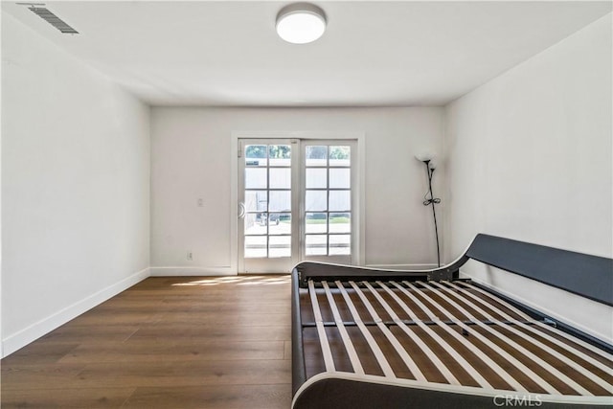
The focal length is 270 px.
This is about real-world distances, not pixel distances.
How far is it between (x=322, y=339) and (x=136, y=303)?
211 centimetres

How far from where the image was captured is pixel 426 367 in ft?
5.25

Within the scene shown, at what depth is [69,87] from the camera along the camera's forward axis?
2.25 meters

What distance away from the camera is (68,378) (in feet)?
5.10

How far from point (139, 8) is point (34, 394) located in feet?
7.57

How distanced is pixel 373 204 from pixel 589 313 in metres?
2.21

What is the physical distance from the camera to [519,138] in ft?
7.96

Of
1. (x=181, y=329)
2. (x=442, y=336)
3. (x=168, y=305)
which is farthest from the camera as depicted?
(x=168, y=305)

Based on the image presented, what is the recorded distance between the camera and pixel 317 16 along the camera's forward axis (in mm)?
1691

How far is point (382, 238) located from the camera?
3639 mm

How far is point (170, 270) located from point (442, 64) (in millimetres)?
3888

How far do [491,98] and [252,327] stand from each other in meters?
3.21

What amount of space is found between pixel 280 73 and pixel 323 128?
119 cm

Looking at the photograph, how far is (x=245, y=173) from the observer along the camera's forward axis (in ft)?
11.9

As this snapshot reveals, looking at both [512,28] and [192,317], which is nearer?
[512,28]

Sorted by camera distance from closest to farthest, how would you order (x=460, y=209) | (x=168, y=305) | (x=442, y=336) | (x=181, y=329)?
1. (x=442, y=336)
2. (x=181, y=329)
3. (x=168, y=305)
4. (x=460, y=209)

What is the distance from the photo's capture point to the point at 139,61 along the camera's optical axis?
2348mm

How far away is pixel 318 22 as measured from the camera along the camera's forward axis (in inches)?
68.1

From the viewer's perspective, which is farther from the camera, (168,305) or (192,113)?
(192,113)

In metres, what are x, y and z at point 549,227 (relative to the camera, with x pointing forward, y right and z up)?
(2.13, 1.94, -0.18)

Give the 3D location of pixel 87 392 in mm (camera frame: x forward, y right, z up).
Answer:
(1451, -1193, -1023)

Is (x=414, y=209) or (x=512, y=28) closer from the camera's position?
(x=512, y=28)

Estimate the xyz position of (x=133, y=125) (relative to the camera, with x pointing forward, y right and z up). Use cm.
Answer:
(318, -206, 94)
